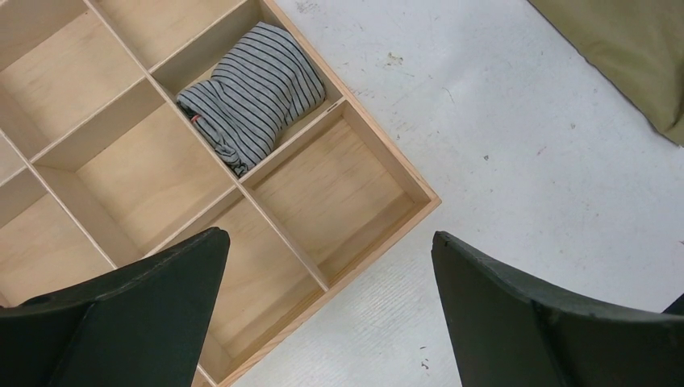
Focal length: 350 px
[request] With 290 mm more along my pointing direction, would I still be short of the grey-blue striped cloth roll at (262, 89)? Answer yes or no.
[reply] No.
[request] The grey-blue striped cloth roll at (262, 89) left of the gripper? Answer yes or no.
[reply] Yes.
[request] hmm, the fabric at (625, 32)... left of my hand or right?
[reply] right
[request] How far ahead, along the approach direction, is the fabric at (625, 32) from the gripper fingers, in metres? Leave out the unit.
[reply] 0.265
